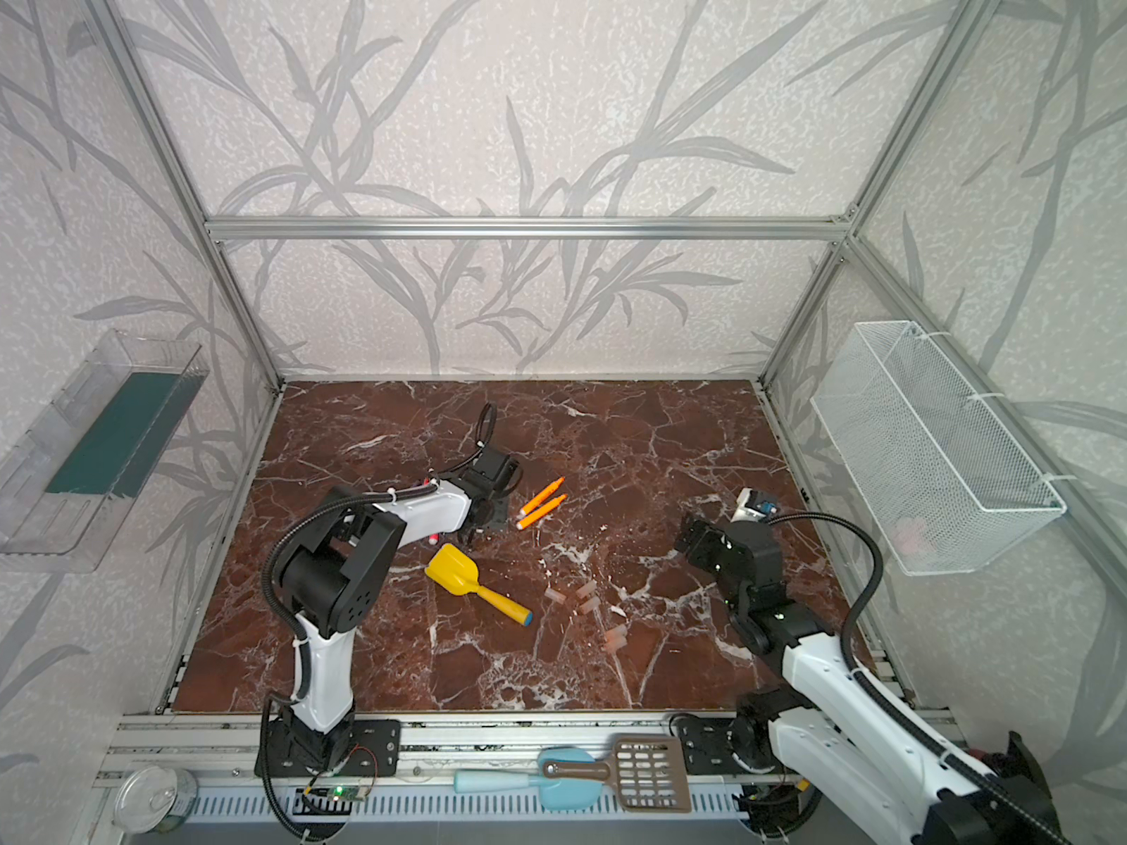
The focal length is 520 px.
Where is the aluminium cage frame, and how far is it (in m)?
(272, 372), 1.235 m
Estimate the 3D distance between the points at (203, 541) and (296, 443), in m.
0.26
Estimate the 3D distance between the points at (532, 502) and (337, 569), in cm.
54.6
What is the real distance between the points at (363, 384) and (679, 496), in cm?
75.2
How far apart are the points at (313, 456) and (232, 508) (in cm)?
19.2
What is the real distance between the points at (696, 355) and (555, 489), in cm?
51.0
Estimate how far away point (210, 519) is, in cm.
101.8
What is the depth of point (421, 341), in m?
1.20
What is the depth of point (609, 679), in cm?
81.8
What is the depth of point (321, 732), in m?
0.63
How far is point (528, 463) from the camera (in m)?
1.09
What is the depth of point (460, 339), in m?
1.20
